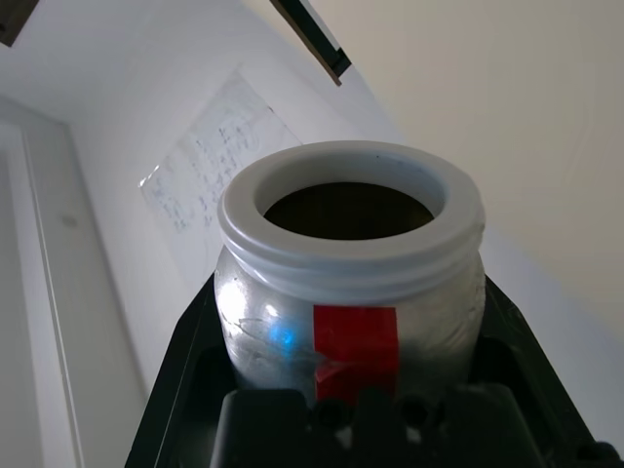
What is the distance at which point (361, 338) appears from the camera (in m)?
0.067

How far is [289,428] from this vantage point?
6.2 cm

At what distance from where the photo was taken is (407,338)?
7.1cm

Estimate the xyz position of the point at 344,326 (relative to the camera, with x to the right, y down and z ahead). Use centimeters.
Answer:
(0.6, 1.6, 6.8)

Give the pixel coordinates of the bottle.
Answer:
[351,293]

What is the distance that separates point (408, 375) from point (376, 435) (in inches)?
0.65

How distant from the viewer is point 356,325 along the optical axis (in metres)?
0.068

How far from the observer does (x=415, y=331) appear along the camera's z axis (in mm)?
72

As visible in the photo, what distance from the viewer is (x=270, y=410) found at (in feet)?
0.210

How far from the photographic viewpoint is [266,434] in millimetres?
61

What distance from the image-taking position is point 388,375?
70 millimetres

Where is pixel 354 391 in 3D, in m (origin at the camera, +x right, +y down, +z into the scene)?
(0.008, 0.029, 0.071)
